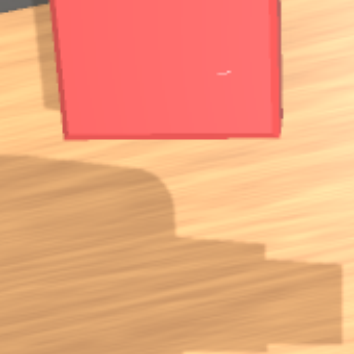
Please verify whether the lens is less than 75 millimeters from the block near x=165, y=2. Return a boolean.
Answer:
false
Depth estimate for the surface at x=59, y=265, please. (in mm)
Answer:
164 millimeters
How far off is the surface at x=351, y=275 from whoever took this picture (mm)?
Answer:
156 millimeters
